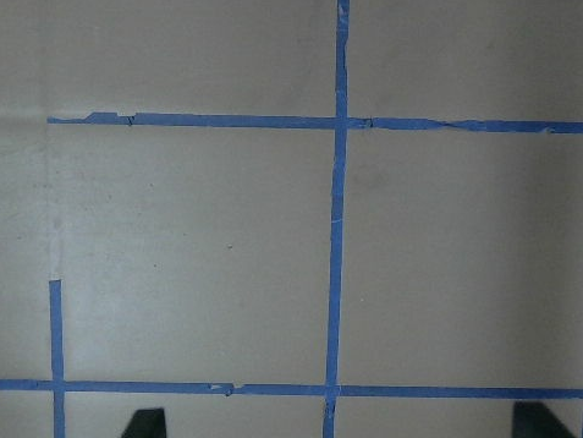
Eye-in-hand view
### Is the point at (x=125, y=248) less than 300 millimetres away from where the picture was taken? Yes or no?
No

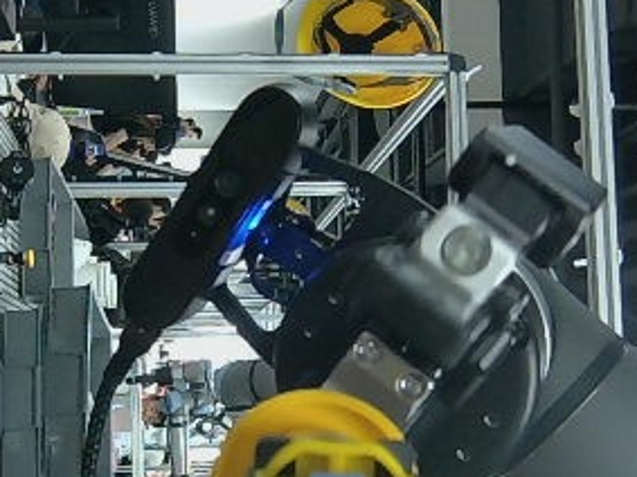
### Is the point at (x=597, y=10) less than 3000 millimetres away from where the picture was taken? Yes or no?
Yes

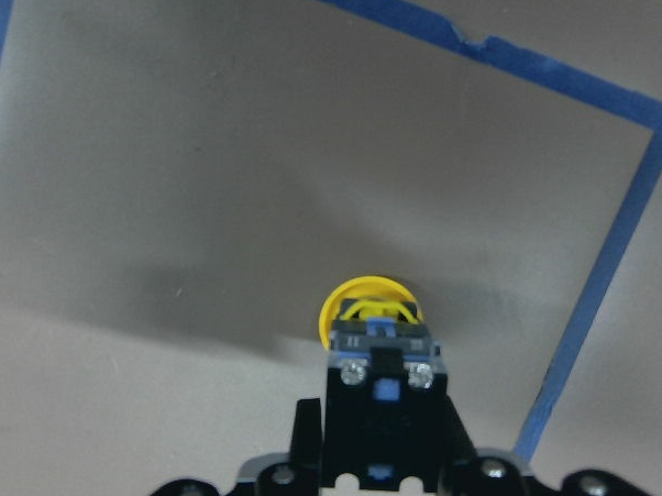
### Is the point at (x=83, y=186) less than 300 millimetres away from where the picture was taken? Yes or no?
Yes

